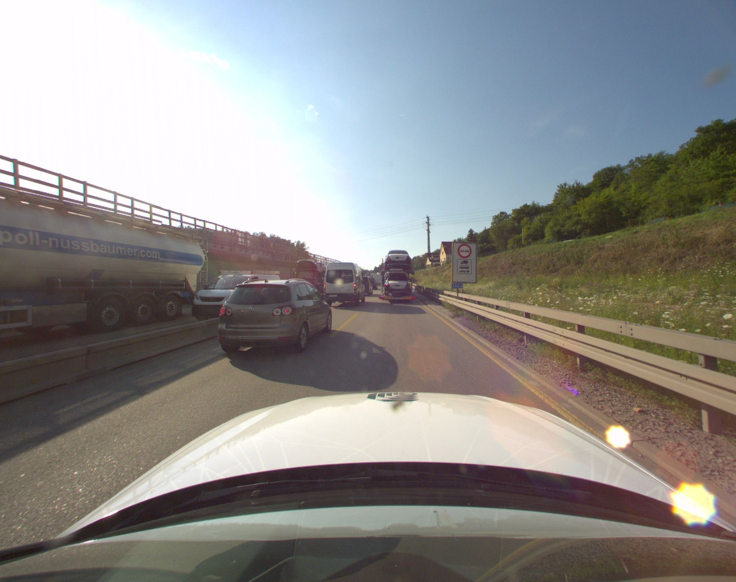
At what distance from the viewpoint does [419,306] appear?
17.9m

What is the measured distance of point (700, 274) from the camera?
15.1 m

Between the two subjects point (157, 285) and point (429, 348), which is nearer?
point (429, 348)

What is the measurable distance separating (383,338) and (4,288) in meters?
9.34

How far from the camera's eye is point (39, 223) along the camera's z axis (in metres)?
8.27

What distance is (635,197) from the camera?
151ft

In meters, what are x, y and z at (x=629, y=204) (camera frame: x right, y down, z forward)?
(43.04, -13.99, 46.51)

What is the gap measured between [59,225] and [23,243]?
3.41 feet

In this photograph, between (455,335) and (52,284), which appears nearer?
(455,335)

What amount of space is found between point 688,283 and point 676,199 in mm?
39256

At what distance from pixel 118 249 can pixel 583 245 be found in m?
37.0

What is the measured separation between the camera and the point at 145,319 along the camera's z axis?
1153 centimetres

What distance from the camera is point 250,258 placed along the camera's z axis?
1351 inches

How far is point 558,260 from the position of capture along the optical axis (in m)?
31.3

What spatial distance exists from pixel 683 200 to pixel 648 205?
6044 millimetres

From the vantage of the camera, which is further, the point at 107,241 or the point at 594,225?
the point at 594,225

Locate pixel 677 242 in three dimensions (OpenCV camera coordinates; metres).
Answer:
(22.29, -3.45, 20.24)

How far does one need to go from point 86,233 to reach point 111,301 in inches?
85.4

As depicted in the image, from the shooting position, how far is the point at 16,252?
25.4ft

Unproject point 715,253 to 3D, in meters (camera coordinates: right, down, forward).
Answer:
(21.16, -2.25, 17.03)

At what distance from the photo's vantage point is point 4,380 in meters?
4.35

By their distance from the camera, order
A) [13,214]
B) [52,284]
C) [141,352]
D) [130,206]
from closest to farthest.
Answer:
[141,352], [13,214], [52,284], [130,206]

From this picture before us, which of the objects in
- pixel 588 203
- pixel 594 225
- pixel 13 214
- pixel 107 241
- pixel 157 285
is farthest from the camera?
pixel 588 203
